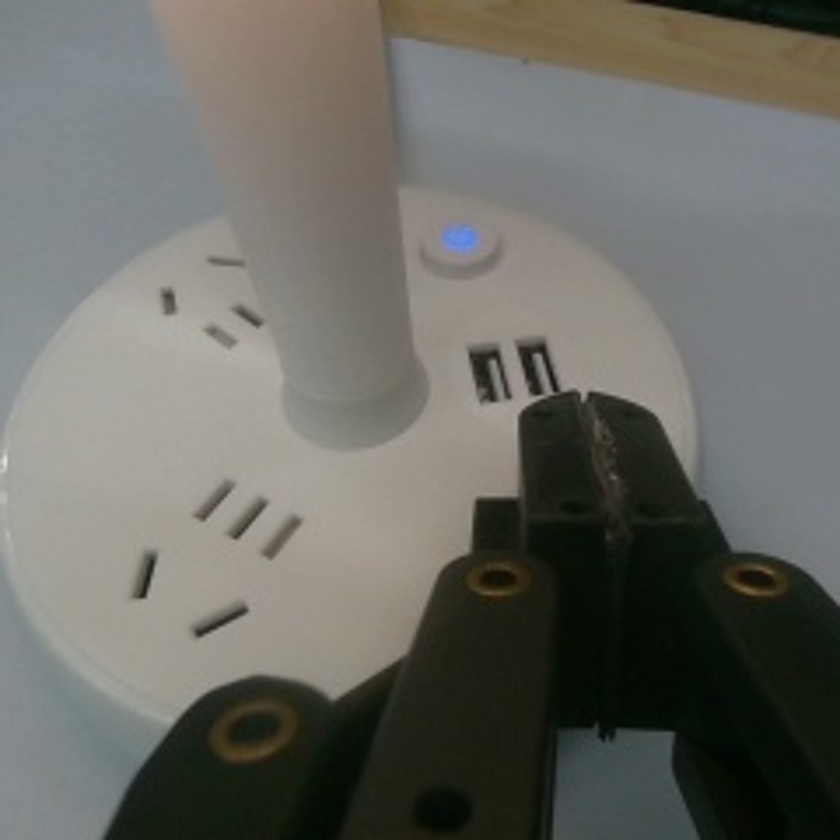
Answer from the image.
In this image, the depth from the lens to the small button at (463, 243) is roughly 15 centimeters.
